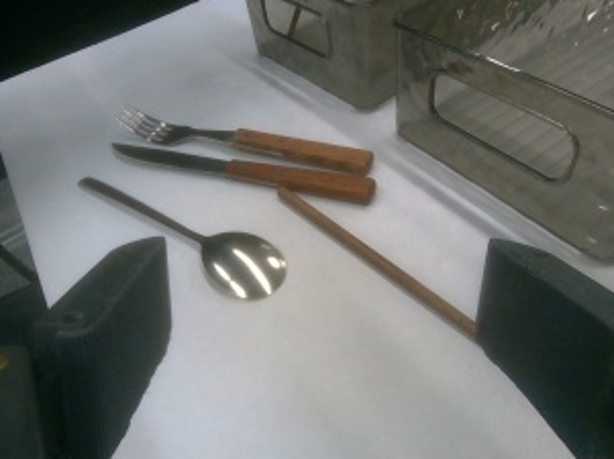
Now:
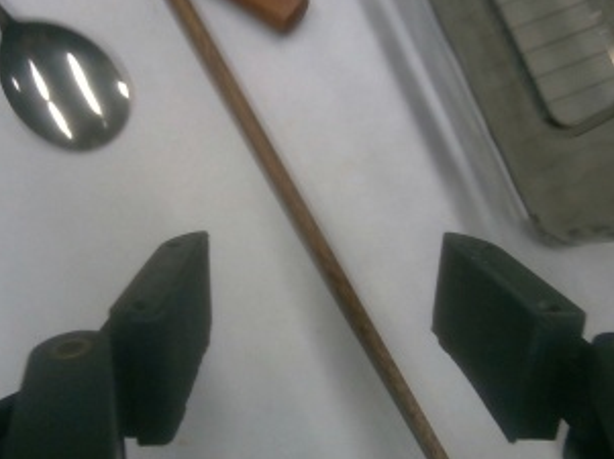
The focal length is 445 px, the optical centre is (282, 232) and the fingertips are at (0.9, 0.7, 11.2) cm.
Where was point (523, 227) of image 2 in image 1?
[579, 259]
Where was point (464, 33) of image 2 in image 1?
[476, 173]
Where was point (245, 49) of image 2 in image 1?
[347, 217]
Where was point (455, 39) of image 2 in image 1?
[473, 177]
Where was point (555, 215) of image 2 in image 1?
[600, 242]
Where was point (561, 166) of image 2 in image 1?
[573, 201]
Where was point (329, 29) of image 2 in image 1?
[392, 194]
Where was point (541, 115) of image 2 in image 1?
[540, 180]
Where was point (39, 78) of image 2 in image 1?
[222, 268]
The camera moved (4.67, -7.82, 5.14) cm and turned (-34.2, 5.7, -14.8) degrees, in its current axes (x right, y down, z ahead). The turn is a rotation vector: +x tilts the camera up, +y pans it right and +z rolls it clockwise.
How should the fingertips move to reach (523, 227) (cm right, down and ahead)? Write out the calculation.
Match in image 1: (579, 259)
Lens distortion: small
Corrected for the turn = (579, 259) rotated by (34.2, -5.7, 14.8) degrees = (562, 58)
Parallax in y = 58 − 227 = -169 px
Pixels from centre = 58 − 232 = -174 px
Depth = (focal length × move down − pixels from centre × move ahead) ÷ parallax = (445 × (-7.82) − (-174) × 5.14) ÷ (-169) = (-3479.9 − (-894.36)) ÷ (-169) = -2585.54 ÷ (-169) = 15.3 cm
Right of the camera = (x − centre x) × depth ÷ focal length = (523 − 282) × 15.3 ÷ 445 = 8.3 cm
Down from the camera = (y − centre y) × depth ÷ focal length = (227 − 232) × 15.3 ÷ 445 = -0.2 cm
Offset = (right, down, depth) − fingertips = (8.3, -0.2, 15.3) − (0.9, 0.7, 11.2) = (7.4, -0.9, 4.1) cm
Is that point where the fingertips would close? no
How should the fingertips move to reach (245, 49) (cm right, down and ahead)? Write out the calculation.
Match in image 1: (347, 217)
Lens distortion: small
Corrected for the turn = (347, 217) rotated by (34.2, -5.7, 14.8) degrees = (353, -70)
Parallax in y = -70 − 49 = -119 px
Pixels from centre = -70 − 232 = -302 px
Depth = (focal length × move down − pixels from centre × move ahead) ÷ parallax = (445 × (-7.82) − (-302) × 5.14) ÷ (-119) = (-3479.9 − (-1552.28)) ÷ (-119) = -1927.62 ÷ (-119) = 16.2 cm
Right of the camera = (x − centre x) × depth ÷ focal length = (245 − 282) × 16.2 ÷ 445 = -1.3 cm
Down from the camera = (y − centre y) × depth ÷ focal length = (49 − 232) × 16.2 ÷ 445 = -6.7 cm
Offset = (right, down, depth) − fingertips = (-1.3, -6.7, 16.2) − (0.9, 0.7, 11.2) = (-2.2, -7.4, 5.0) cm
Is that point where the fingertips would close? no
